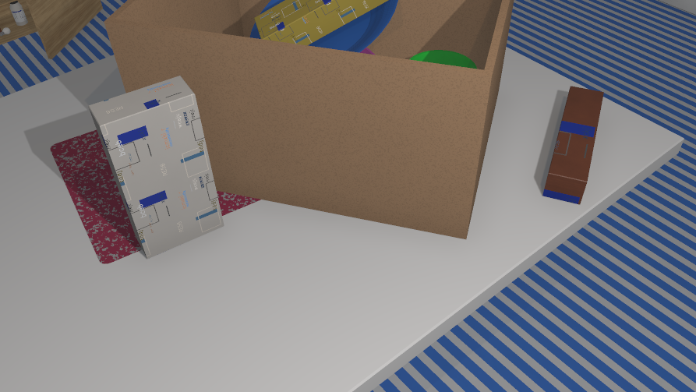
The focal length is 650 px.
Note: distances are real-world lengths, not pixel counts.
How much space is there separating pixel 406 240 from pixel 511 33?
194.2cm

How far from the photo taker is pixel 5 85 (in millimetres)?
2295

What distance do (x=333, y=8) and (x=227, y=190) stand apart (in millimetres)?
253

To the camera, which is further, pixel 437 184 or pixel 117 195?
pixel 117 195

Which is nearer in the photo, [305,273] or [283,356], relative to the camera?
[283,356]

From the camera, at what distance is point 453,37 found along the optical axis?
2.951 ft

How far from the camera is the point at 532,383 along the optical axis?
1419 mm

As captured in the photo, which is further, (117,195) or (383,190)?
(117,195)

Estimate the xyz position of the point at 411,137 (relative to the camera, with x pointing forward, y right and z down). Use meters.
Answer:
(0.663, 0.064, -0.060)

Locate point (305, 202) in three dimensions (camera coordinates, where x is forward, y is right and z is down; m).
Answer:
(0.776, -0.050, 0.007)

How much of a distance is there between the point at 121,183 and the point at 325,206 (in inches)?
9.25

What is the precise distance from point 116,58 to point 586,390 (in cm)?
118.2

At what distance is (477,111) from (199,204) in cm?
31.9

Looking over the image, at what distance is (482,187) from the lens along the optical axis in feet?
2.63

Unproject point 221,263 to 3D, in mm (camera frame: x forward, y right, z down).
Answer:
(724, -141, 75)

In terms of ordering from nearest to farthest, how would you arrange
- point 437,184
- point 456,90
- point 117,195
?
1. point 456,90
2. point 437,184
3. point 117,195

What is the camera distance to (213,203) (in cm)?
73.3

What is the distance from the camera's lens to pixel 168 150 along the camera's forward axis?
657 mm

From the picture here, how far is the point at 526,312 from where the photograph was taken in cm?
155.3

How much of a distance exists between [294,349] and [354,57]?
290mm

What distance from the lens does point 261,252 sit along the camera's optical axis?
73.5cm

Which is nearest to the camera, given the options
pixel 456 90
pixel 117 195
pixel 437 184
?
pixel 456 90

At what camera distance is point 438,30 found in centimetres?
89.8
